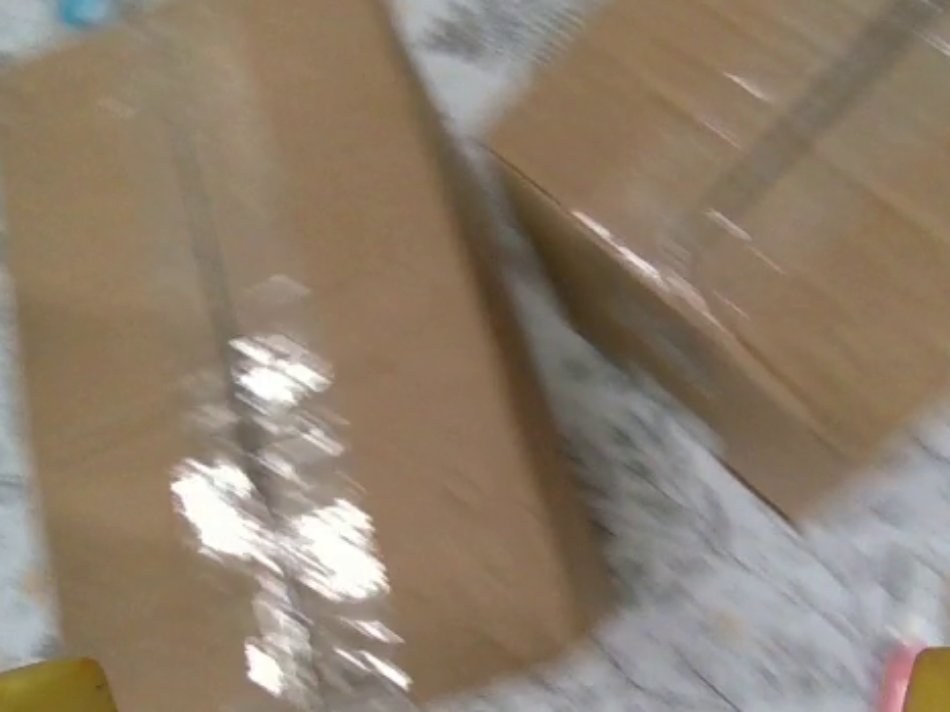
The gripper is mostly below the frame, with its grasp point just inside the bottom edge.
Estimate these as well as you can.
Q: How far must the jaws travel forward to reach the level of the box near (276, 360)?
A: Approx. 130 mm.
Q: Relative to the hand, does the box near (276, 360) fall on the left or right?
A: Left, that's it.
